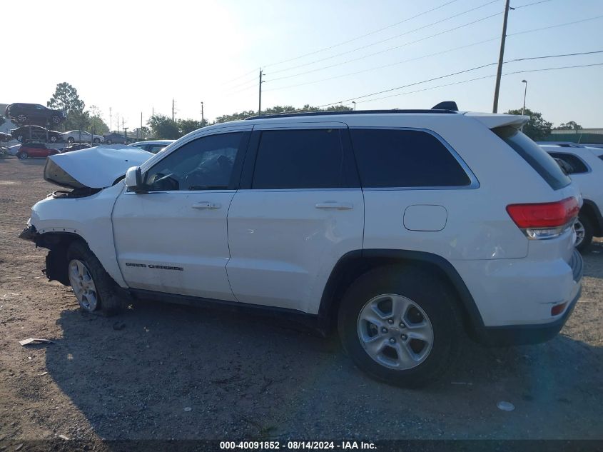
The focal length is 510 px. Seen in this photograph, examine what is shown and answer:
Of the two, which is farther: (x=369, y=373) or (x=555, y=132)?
(x=555, y=132)

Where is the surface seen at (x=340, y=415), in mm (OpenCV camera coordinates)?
(256, 1263, 3375)

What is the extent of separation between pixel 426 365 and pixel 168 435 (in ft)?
5.86

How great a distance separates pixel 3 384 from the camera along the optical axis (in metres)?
3.91

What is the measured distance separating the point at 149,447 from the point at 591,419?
2810mm

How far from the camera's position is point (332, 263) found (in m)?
3.72

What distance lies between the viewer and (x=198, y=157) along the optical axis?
460cm

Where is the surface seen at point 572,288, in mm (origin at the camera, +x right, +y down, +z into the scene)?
(1839, 421, 3439)

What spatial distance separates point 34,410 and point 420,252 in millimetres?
2895

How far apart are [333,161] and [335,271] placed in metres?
0.85

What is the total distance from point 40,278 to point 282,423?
4894mm

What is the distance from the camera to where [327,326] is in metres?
3.94

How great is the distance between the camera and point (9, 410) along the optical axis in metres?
3.53

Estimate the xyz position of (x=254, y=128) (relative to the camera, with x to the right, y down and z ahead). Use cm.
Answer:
(-40, -83, 434)

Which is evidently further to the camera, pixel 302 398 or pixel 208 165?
pixel 208 165

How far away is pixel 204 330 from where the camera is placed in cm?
495

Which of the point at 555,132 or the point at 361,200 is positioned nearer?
the point at 361,200

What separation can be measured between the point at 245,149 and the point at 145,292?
176 cm

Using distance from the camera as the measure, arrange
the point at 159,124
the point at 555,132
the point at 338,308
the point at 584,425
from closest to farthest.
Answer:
the point at 584,425, the point at 338,308, the point at 555,132, the point at 159,124

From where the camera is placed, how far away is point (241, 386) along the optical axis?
3807 mm

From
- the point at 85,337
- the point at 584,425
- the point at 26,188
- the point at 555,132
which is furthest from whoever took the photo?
the point at 555,132

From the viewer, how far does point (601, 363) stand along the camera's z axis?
162 inches

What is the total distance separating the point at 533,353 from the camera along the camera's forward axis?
4.32 meters
